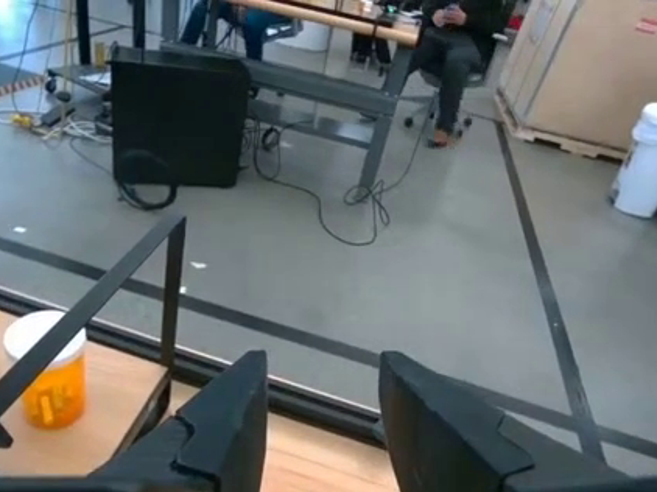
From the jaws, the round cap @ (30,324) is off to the left as seen in the photo.
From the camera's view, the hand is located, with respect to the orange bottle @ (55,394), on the right.
